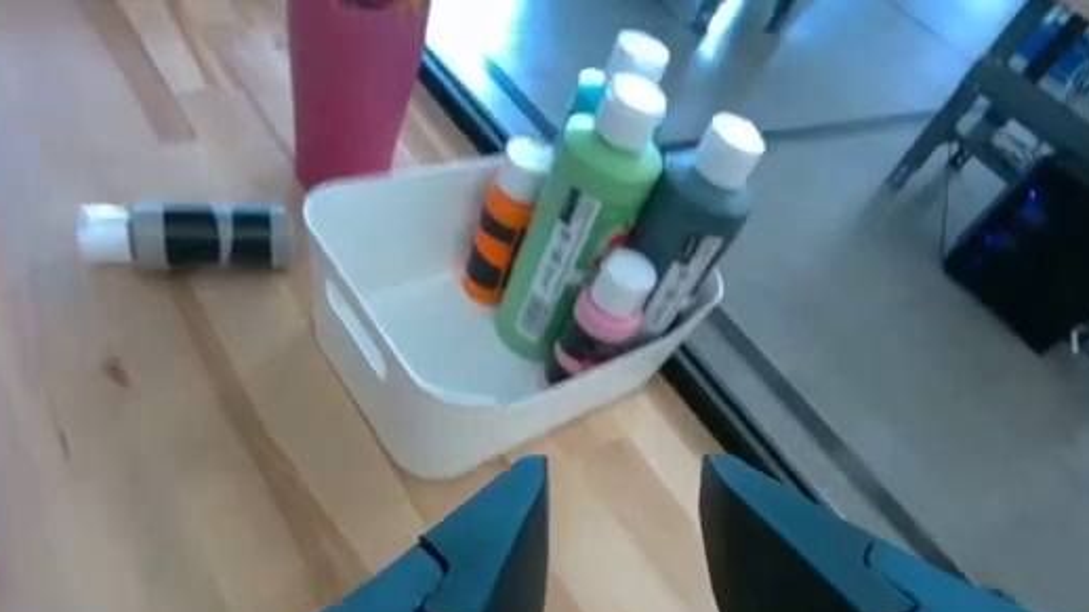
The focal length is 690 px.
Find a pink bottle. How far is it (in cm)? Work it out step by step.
Position in the image: (356, 38)
Edge pixels: (293, 93), (411, 93)
Span in the image = 411 − 293 = 118 px
True span ≈ 6.6 cm
Depth = focal length × true span / span in the image = 690 × 6.6 / 118 = 38.6 cm
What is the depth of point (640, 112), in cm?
29.9
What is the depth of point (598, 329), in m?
0.339
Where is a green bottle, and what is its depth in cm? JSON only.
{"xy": [608, 160], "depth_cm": 30.9}
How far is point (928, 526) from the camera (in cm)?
163.9
